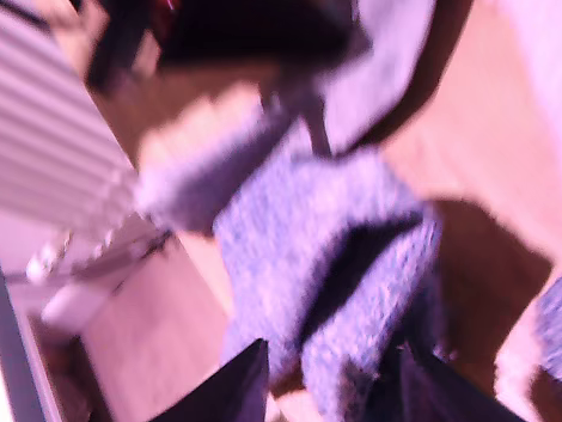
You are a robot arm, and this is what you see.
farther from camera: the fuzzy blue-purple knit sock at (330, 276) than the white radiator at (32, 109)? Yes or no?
No
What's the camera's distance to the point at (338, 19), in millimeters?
Somewhere near 247 millimeters.
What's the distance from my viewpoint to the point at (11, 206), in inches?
44.5 inches from the camera.
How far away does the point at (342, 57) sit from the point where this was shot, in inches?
About 9.6 inches.
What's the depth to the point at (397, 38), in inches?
Somewhere near 8.8 inches.
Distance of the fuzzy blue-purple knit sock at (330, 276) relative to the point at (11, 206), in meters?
Just about 1.113 meters.
